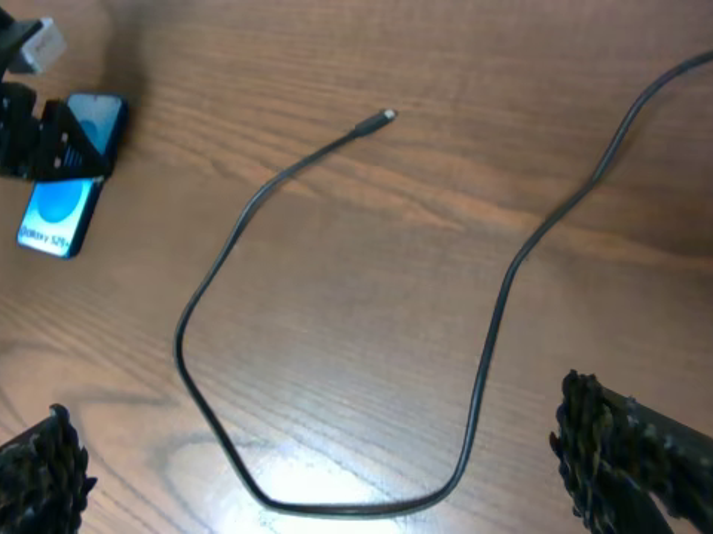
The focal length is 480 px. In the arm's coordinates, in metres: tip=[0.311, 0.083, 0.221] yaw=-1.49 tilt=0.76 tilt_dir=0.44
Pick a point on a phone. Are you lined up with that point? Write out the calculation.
Phone: pixel (61, 205)
Going straight down, the gripper lands at: (420, 413)
Gap right in the picture ~ -0.302 m
Gap up in the picture ~ 0.174 m
Picture right, in the arm's axes = (cos(yaw), sin(yaw)) = (cos(-1.49), sin(-1.49)) = (0.081, -0.997)
Picture up, in the arm's axes = (-sin(yaw), cos(yaw)) = (0.997, 0.081)
Move = gap right * picture right + gap up * picture up = -0.302 * (0.081, -0.997) + 0.174 * (0.997, 0.081) = (0.149, 0.315) m
Goal = tip + move = (0.311, 0.083) + (0.149, 0.315) = (0.460, 0.398) m
Distance to move = sqrt(0.149**2 + 0.315**2) = 0.348 m
Lined up (within 0.02 m)? 0.348 >= 0.02, so no
